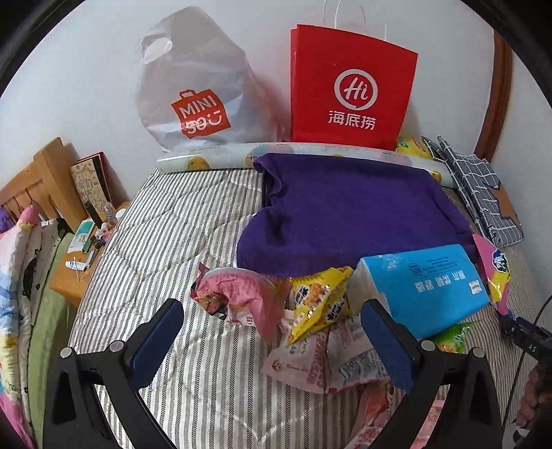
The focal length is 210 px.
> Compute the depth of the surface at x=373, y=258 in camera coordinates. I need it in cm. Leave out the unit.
17.3
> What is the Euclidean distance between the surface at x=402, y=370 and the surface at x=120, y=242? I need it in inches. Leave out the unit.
13.7
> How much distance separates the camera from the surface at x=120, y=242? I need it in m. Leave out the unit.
0.259
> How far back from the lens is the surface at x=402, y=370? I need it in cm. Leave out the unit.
6.0
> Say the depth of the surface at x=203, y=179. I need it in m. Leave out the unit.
0.355
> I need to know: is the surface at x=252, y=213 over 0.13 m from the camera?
Yes.
